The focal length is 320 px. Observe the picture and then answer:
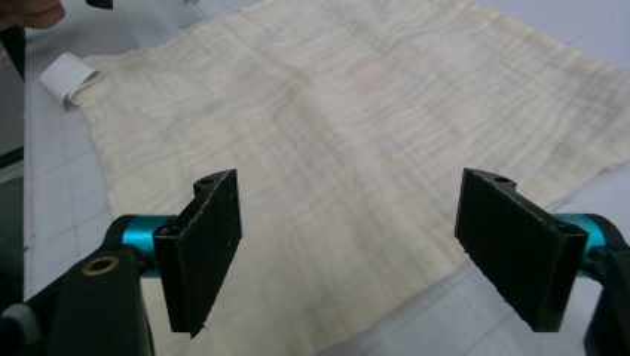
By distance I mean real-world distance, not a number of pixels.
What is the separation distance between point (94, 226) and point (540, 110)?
0.258 metres

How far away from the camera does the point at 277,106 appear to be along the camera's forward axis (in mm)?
216

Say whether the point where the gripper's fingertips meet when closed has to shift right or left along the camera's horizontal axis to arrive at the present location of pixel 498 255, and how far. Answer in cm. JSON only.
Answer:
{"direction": "right", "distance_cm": 3.7}

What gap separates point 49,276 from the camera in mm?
163

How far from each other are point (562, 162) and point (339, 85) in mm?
134

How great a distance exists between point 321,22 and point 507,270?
252mm

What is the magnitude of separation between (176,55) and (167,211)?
0.533ft

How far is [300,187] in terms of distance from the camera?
17.3cm

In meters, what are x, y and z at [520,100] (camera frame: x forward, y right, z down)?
(0.188, 0.121, -0.046)

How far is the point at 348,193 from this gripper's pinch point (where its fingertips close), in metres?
0.054

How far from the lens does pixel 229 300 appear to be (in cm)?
14.1

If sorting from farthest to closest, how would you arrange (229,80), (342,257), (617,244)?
1. (229,80)
2. (342,257)
3. (617,244)

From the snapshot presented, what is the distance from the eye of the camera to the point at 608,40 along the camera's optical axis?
208 millimetres

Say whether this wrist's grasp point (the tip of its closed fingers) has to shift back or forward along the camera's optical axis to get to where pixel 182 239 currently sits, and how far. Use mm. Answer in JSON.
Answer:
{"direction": "back", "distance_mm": 48}

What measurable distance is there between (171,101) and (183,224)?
195 millimetres

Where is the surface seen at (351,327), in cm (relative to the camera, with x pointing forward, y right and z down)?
(12.8, 1.5, 6.0)

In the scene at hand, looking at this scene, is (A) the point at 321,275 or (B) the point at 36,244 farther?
(B) the point at 36,244

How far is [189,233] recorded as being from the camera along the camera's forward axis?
6.8 centimetres

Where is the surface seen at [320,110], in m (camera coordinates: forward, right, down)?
(0.207, 0.004, -0.043)

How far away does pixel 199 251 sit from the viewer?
2.80 inches

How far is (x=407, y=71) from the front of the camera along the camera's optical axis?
21.7 cm

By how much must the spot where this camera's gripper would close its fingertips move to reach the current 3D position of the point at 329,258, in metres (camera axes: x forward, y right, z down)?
(0.034, -0.002, 0.030)

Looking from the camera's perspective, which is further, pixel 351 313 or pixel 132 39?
pixel 132 39

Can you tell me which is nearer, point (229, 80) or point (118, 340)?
point (118, 340)

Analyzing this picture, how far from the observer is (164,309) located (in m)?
0.140

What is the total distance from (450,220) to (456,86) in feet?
0.317

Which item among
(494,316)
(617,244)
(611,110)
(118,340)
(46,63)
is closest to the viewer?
(118,340)
